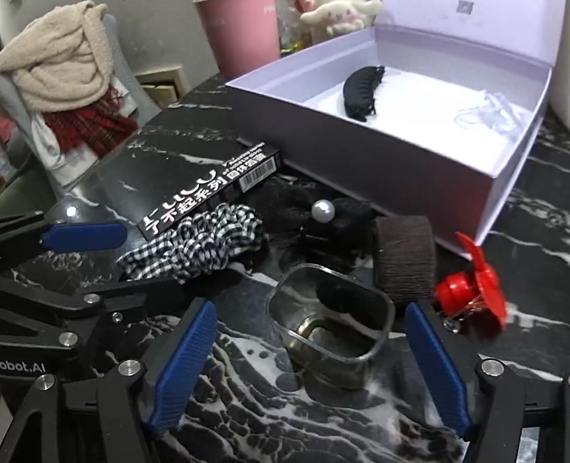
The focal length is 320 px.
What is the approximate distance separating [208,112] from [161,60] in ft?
2.54

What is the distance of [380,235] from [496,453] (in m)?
0.10

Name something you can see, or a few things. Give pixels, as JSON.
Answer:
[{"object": "clear plastic clip", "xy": [490, 116]}, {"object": "small clear square cup", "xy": [334, 324]}]

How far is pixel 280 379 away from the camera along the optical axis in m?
0.14

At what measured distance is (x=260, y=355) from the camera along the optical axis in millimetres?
150

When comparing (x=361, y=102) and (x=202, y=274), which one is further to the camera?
(x=361, y=102)

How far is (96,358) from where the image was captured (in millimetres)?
161

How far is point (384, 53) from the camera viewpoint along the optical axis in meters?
0.34

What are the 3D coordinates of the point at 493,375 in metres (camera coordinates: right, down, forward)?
(0.052, 0.038, 0.063)

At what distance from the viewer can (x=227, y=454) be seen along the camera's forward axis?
0.387 feet

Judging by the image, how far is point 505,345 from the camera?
0.401 feet

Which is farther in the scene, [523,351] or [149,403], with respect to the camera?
[523,351]

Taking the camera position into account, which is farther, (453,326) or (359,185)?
(359,185)

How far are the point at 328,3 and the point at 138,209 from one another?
31.2cm

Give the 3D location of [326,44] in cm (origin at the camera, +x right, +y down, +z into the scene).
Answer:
(4.1, -19.8, 29.6)

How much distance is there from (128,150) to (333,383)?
0.33 meters

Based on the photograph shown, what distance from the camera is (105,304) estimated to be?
11.6 cm

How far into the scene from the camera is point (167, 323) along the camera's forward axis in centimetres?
17.2
